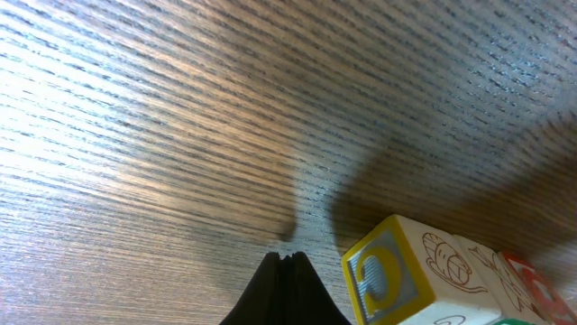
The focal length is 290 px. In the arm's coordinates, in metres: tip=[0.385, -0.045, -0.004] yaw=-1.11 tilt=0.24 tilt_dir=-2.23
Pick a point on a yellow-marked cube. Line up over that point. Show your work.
Yellow-marked cube: at (416, 284)
Where the gripper would land: (284, 242)
Gap right in the picture ≈ 0.034 m
Gap up in the picture ≈ 0.011 m (as if seen from straight overhead; perspective puts the point's pixel below the landing spot)
Picture right, in the arm's axes = (cos(yaw), sin(yaw)) = (cos(-1.11), sin(-1.11)) = (0.445, -0.896)
Picture up, in the arm's axes = (-sin(yaw), cos(yaw)) = (0.896, 0.445)
Move = gap right × picture right + gap up × picture up = 0.034 × (0.445, -0.896) + 0.011 × (0.896, 0.445) = (0.025, -0.026) m
New position = tip + move = (0.385, -0.045) + (0.025, -0.026) = (0.410, -0.071) m
Length of the move = √(0.025² + (-0.026)²) = 0.036 m
Lined up before the move (within 0.02 m)? 0.036 ≥ 0.02, so no
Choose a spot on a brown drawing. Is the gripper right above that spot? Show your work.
Brown drawing: at (447, 264)
Where the gripper would land: (284, 242)
Gap right in the picture ≈ 0.048 m
Gap up in the picture ≈ 0.006 m (as if seen from straight overhead; perspective puts the point's pixel below the landing spot)
Picture right, in the arm's axes = (cos(yaw), sin(yaw)) = (cos(-1.11), sin(-1.11)) = (0.445, -0.896)
Picture up, in the arm's axes = (-sin(yaw), cos(yaw)) = (0.896, 0.445)
Move = gap right × picture right + gap up × picture up = 0.048 × (0.445, -0.896) + 0.006 × (0.896, 0.445) = (0.027, -0.040) m
New position = tip + move = (0.385, -0.045) + (0.027, -0.040) = (0.412, -0.085) m
Length of the move = √(0.027² + (-0.040)²) = 0.048 m
Lined up (within 0.02 m)? 0.048 ≥ 0.02, so no
